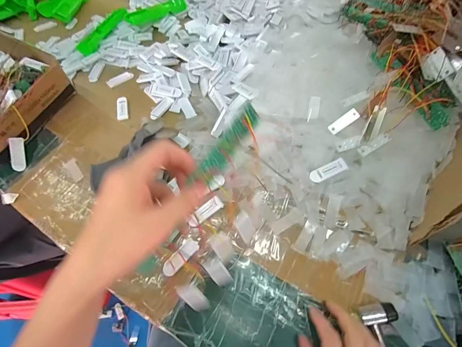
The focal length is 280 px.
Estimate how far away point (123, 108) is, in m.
0.564
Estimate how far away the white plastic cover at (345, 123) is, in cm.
43.6
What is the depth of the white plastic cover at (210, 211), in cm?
42.6
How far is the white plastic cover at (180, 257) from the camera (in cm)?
39.9
